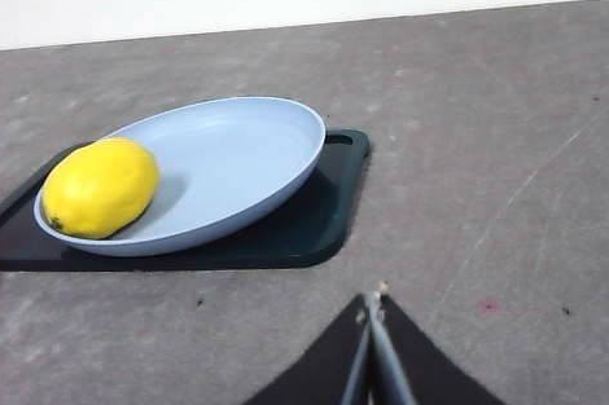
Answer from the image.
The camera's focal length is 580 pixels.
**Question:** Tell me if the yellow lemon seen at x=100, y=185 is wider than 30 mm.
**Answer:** Yes

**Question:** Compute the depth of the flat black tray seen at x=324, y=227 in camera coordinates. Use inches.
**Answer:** 14.5 in

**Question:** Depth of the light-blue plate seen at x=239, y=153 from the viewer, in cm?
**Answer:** 44.9 cm

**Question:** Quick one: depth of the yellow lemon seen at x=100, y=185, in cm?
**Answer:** 35.5 cm

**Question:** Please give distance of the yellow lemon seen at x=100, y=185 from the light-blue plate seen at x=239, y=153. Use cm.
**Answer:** 11.6 cm

